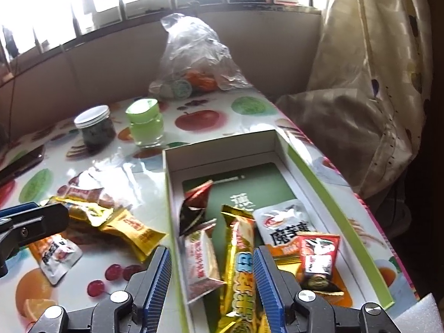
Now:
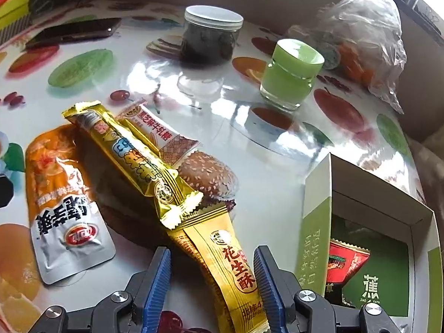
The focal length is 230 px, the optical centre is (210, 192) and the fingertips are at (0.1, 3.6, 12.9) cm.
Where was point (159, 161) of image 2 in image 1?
[86, 203]
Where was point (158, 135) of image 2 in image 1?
[83, 194]
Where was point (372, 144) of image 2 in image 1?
[229, 124]
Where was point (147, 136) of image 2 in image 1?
[79, 197]
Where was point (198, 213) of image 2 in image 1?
[111, 215]
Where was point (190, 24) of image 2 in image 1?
[81, 129]
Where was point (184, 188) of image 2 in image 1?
[102, 209]
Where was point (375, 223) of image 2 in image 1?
[237, 165]
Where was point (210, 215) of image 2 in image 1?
[118, 213]
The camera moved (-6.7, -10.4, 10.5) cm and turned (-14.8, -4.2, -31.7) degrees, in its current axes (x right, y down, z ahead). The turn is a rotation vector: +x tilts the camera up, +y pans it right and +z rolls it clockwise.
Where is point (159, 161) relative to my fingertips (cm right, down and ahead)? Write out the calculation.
Same point in image 1: (86, 203)
Lens distortion: too large to triangulate
Depth ≈ 13.8 cm
Right of the camera = (x − centre x) × depth / focal length = (159 − 210) × 13.8 / 230 = -3.1 cm
Down from the camera = (y − centre y) × depth / focal length = (161 − 192) × 13.8 / 230 = -1.9 cm
From the fingertips = (right, down, depth) − fingertips = (-3.1, -1.9, 13.8) − (0.1, 3.6, 12.9) = (-3.2, -5.5, 0.9) cm
Between the fingers? no
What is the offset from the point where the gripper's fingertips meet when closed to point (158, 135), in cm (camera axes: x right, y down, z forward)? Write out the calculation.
Same point in image 1: (83, 194)
Lens distortion: too large to triangulate
Depth ≈ 15.2 cm
Right of the camera ≈ -3.6 cm
Down from the camera ≈ -3.9 cm
From the fingertips = (right, down, depth) − fingertips = (-3.6, -3.9, 15.2) − (0.1, 3.6, 12.9) = (-3.7, -7.5, 2.3) cm
Between the fingers? no
